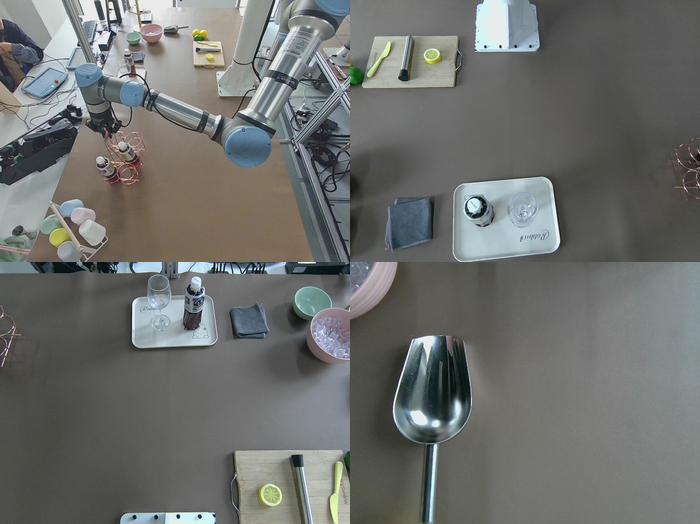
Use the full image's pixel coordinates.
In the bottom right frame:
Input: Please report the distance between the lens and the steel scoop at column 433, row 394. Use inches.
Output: 13.9 in.
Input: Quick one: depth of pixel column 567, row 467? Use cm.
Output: 37.2 cm.
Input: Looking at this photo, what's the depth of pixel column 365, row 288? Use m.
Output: 0.283 m.
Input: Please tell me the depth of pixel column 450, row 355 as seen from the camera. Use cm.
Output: 36.0 cm.
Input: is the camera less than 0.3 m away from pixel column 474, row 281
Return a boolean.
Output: False
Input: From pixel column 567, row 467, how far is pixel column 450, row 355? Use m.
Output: 0.224 m.
